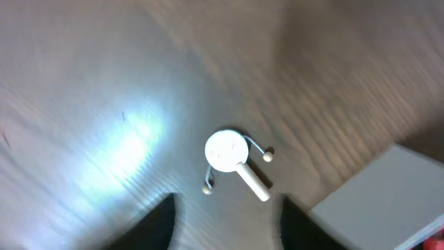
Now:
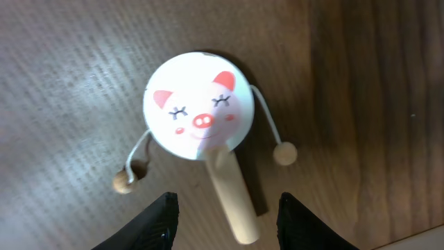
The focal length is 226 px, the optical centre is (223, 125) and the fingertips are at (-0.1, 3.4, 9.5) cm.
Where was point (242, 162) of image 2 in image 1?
[251, 166]
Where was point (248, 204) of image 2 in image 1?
[261, 184]
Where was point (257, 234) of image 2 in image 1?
[269, 196]
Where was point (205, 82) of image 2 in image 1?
[225, 142]
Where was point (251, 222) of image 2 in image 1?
[264, 191]
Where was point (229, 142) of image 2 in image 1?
[242, 160]
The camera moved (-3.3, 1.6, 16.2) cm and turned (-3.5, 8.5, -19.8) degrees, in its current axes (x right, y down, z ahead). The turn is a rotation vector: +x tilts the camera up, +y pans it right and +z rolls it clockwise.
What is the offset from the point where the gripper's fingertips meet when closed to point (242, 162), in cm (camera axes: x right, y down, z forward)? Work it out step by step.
Same point in image 1: (251, 166)
Lens distortion: small
Corrected for the turn = (251, 166) rotated by (3.5, -8.5, 19.8) degrees = (205, 153)
Disparity in x = 205 - 242 = -37 px
Pixels from centre = 205 - 223 = -18 px
Depth = (focal length * move right - pixels from centre * move ahead) / disparity = (226 * (-3.3) - (-18) * 16.2) / (-37) = (-745.8 - (-291.6)) / (-37) = -454.2 / (-37) = 12.3 cm
Right of the camera = (x - centre x) * depth / focal length = (242 - 223) * 12.3 / 226 = 1.0 cm
Down from the camera = (y - centre y) * depth / focal length = (162 - 125) * 12.3 / 226 = 2.0 cm
From the fingertips = (right, down, depth) - fingertips = (1.0, 2.0, 12.3) - (-0.1, 3.4, 9.5) = (1.1, -1.4, 2.8) cm
Is that point where the fingertips would close? no
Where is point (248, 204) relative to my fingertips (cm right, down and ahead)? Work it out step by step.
Same point in image 1: (261, 184)
Lens distortion: small
Corrected for the turn = (261, 184) rotated by (3.5, -8.5, 19.8) degrees = (208, 173)
Disparity in x = 208 - 248 = -40 px
Pixels from centre = 208 - 223 = -15 px
Depth = (focal length * move right - pixels from centre * move ahead) / disparity = (226 * (-3.3) - (-15) * 16.2) / (-40) = (-745.8 - (-243)) / (-40) = -502.8 / (-40) = 12.6 cm
Right of the camera = (x - centre x) * depth / focal length = (248 - 223) * 12.6 / 226 = 1.4 cm
Down from the camera = (y - centre y) * depth / focal length = (204 - 125) * 12.6 / 226 = 4.4 cm
From the fingertips = (right, down, depth) - fingertips = (1.4, 4.4, 12.6) - (-0.1, 3.4, 9.5) = (1.5, 1.0, 3.1) cm
Is that point where the fingertips would close? no
